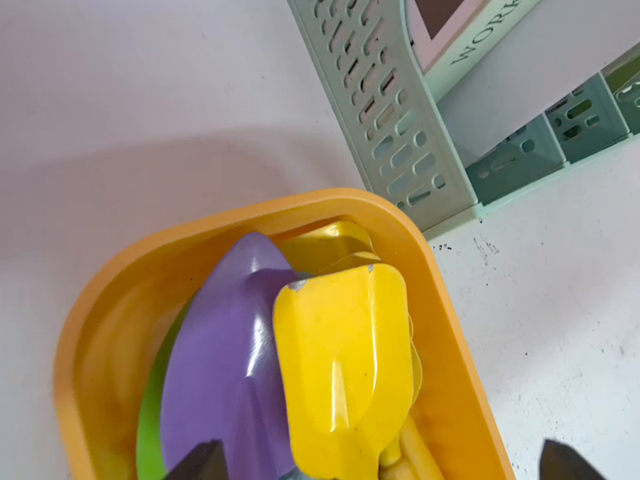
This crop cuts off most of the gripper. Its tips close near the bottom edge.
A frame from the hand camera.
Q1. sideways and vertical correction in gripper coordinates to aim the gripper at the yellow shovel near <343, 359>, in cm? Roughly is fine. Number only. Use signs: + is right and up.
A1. -2, -4

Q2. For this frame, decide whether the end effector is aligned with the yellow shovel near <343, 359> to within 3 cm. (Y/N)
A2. N

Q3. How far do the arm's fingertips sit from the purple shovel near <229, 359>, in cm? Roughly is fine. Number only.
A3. 10

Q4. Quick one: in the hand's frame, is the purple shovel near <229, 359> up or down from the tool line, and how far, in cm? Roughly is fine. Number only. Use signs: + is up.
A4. -3

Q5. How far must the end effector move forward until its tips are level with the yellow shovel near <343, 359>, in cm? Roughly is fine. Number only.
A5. 8

